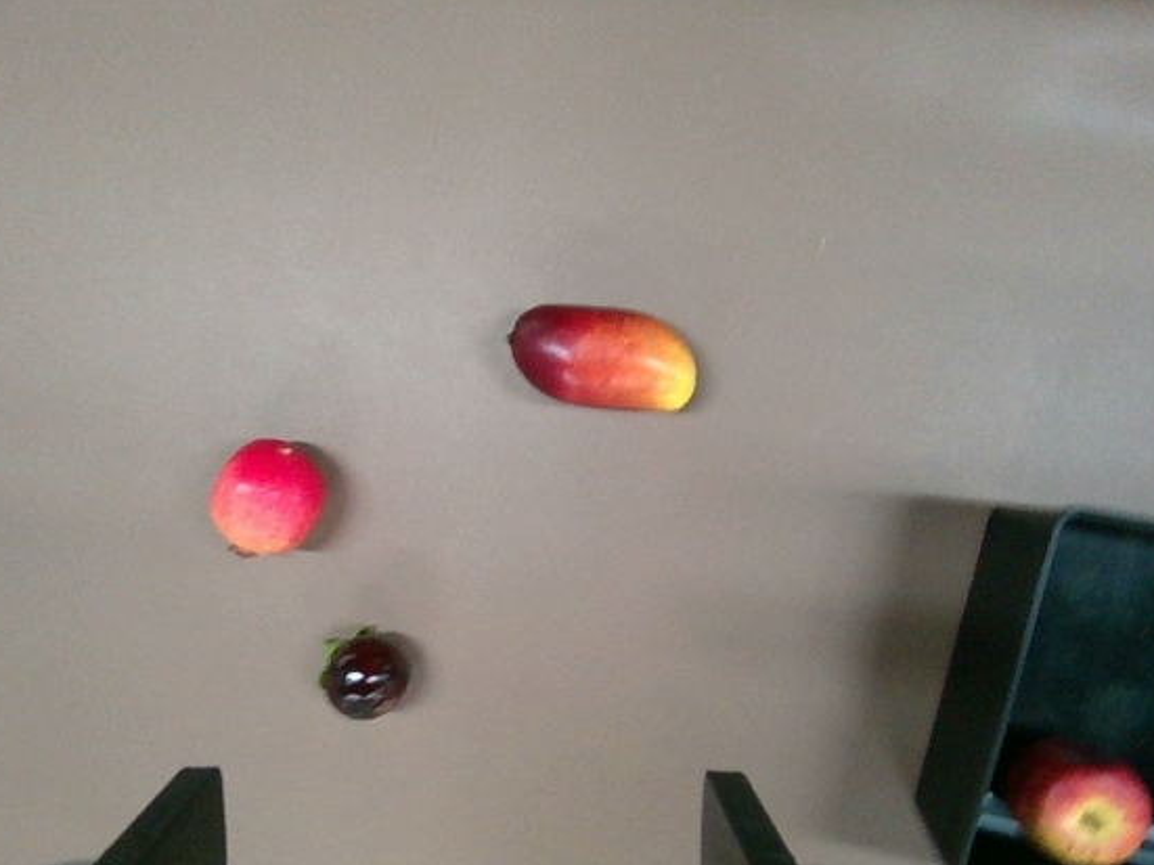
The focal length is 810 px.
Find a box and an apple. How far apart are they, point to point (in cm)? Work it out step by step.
Box: pixel (1006, 664), depth ~ 45.9 cm
Apple: pixel (1088, 809), depth ~ 47.5 cm
Difference across the image ~ 10.6 cm
Depth difference = 47.5 - 45.9 = 1.6 cm
Distance = sqrt(difference across the image**2 + depth difference**2) = sqrt(10.6**2 + 1.6**2) = 10.7 cm
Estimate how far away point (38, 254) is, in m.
0.609
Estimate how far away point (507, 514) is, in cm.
58.2
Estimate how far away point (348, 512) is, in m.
0.599
